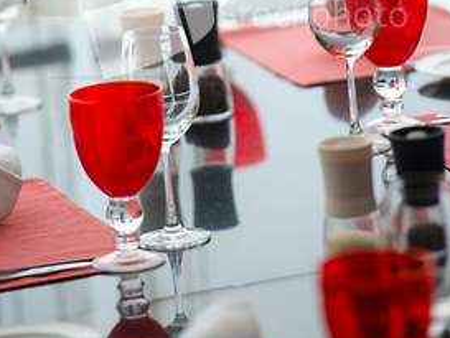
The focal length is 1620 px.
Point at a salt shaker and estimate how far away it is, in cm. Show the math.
Pixel: (348, 195)
Edges: (345, 136), (353, 249)
Apparent size = √((353 − 345)² + (249 − 136)²) = 113 px
Physical size ≈ 9.4 cm
Depth = focal length × physical size / apparent size = 1620 × 9.4 / 113 = 134.8 cm
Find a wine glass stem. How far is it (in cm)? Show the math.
Pixel: (168, 190)
Edges: (165, 145), (172, 228)
Apparent size = √((172 − 165)² + (228 − 145)²) = 83 px
Physical size ≈ 7.6 cm
Depth = focal length × physical size / apparent size = 1620 × 7.6 / 83 = 148.3 cm
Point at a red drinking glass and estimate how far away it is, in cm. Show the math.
Pixel: (119, 159)
Edges: (114, 83), (129, 272)
Apparent size = √((129 − 114)² + (272 − 83)²) = 190 px
Physical size ≈ 16.6 cm
Depth = focal length × physical size / apparent size = 1620 × 16.6 / 190 = 141.5 cm
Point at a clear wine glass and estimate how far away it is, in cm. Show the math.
Pixel: (178, 114)
Edges: (159, 27), (178, 249)
Apparent size = √((178 − 159)² + (249 − 27)²) = 223 px
Physical size ≈ 20.8 cm
Depth = focal length × physical size / apparent size = 1620 × 20.8 / 223 = 151.1 cm
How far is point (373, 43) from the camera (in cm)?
176.4
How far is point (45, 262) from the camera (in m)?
1.452
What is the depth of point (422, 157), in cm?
135.1
